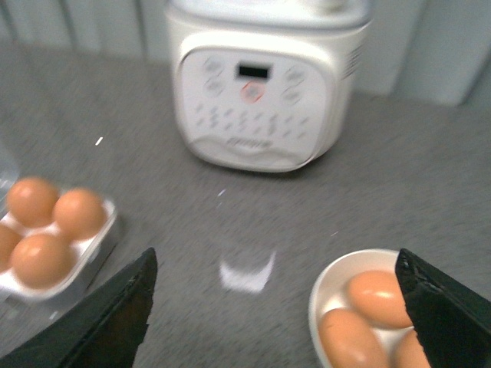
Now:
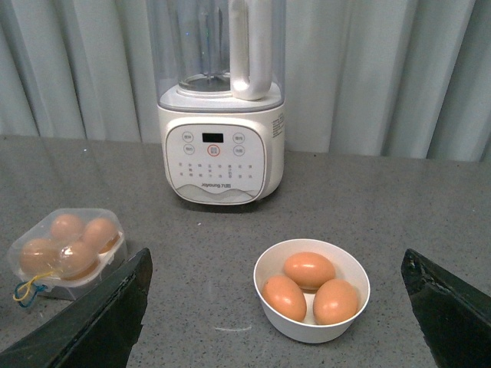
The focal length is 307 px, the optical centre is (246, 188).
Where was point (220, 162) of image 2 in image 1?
[260, 111]
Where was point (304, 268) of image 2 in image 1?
[384, 302]
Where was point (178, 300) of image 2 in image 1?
[191, 320]
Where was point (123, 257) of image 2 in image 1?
[113, 241]
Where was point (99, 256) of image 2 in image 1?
[78, 248]
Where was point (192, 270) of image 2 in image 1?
[212, 269]
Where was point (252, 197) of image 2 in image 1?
[299, 163]
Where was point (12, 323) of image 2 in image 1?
out of view
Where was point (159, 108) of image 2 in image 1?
[169, 13]
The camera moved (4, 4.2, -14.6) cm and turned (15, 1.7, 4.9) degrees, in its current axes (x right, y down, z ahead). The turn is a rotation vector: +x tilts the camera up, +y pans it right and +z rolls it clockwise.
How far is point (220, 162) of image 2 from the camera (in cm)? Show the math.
In image 1: (260, 111)
Lens distortion: small
Without the rotation = (260, 111) rotated by (-15, -1.7, -4.9) degrees = (248, 192)
Disparity in y = 192 - 162 = 30 px
Pixels from centre = 192 - 188 = 4 px
Depth = (focal length · move down - pixels from centre · move ahead) / disparity = (307 · 4.2 - 4 · (-14.6)) / 30 = (1289.4 - (-58.4)) / 30 = 1347.8 / 30 = 44.9 cm
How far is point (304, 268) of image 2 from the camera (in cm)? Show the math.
In image 1: (384, 302)
Lens distortion: small
Without the rotation = (384, 302) rotated by (-15, -1.7, -4.9) degrees = (406, 389)
Disparity in y = 389 - 268 = 121 px
Pixels from centre = 389 - 188 = 201 px
Depth = (focal length · move down - pixels from centre · move ahead) / disparity = (307 · 4.2 - 201 · (-14.6)) / 121 = (1289.4 - (-2934.6)) / 121 = 4224 / 121 = 34.9 cm
